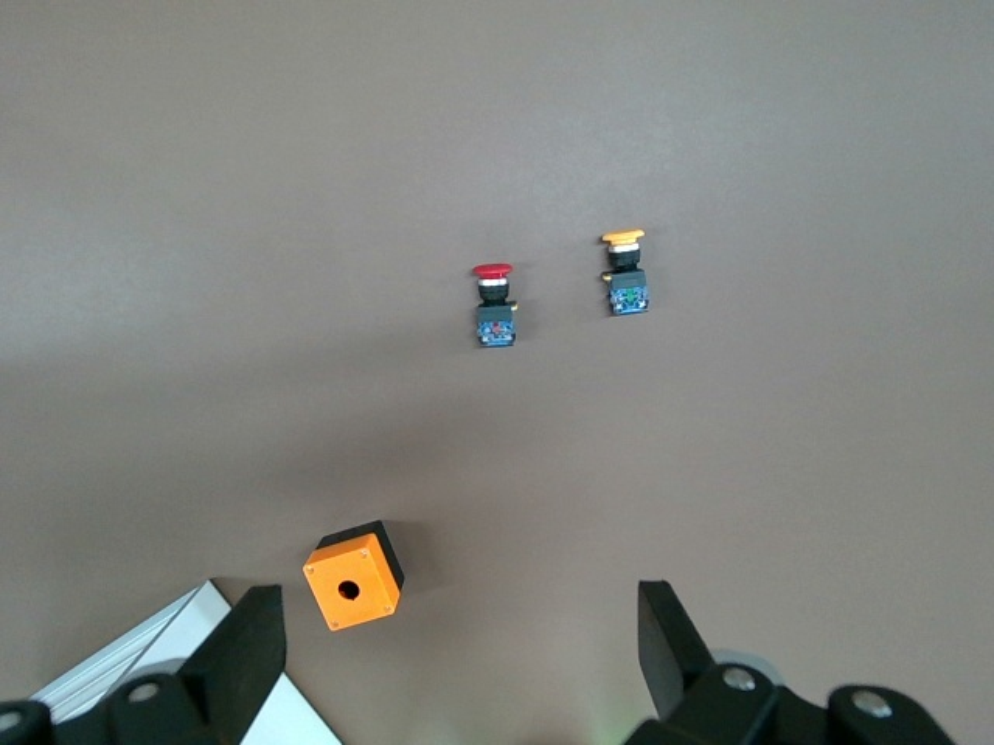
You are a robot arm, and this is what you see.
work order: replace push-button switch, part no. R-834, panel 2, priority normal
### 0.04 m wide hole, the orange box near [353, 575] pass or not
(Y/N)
N

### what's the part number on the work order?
it's R-834

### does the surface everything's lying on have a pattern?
no, it's a plain greyish surface with just some soft shadows and shiny patches.

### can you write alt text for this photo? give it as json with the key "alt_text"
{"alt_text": "two push-button switches, one red and one yellow, and an orange and black box on a plain grey surface, with black gripper fingers at the bottom"}

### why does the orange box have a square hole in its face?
the hole in its orange face is actually round, not square.

